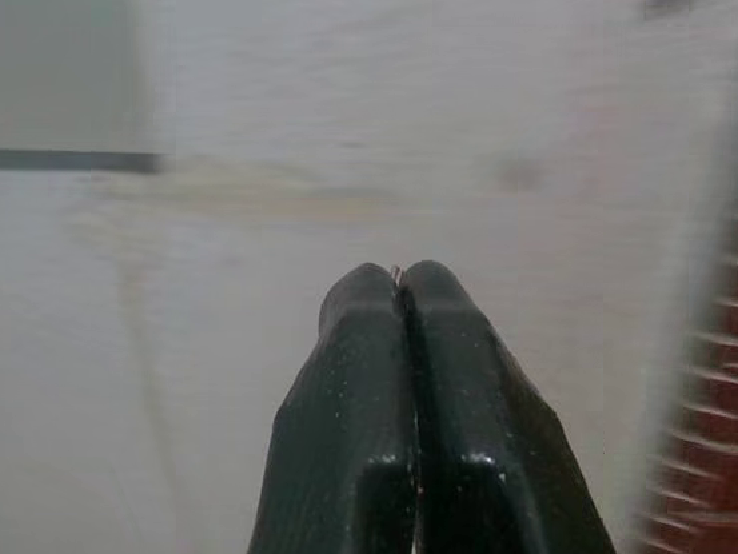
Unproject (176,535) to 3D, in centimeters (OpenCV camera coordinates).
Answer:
(-13.8, 18.6, 38.3)

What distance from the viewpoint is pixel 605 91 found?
0.227 meters

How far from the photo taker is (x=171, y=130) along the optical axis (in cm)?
24.7

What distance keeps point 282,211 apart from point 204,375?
117 mm

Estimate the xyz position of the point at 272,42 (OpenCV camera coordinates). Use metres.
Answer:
(-0.042, -0.102, 0.226)

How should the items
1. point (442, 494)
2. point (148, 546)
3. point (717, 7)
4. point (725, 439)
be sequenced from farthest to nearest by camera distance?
point (148, 546) > point (725, 439) > point (717, 7) > point (442, 494)

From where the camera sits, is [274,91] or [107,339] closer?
[274,91]

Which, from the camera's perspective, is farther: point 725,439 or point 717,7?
point 725,439

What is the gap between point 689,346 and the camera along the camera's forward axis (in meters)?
0.259

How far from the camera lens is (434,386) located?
66 mm

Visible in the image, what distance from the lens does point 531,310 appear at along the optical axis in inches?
10.92

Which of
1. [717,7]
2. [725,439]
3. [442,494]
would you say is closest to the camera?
[442,494]

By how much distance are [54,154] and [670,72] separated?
0.286 m

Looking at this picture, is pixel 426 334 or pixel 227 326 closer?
pixel 426 334

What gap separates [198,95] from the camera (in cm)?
23.9

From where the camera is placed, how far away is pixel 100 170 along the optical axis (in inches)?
10.19

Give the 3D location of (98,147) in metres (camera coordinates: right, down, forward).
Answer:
(-0.133, -0.063, 0.253)

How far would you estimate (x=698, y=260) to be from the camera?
0.246m

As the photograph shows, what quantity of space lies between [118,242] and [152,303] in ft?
0.129

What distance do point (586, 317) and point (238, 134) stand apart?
196mm

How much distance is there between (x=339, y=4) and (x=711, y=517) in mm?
315

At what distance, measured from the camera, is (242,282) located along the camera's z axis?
0.283 meters

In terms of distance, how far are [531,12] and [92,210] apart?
22.9cm
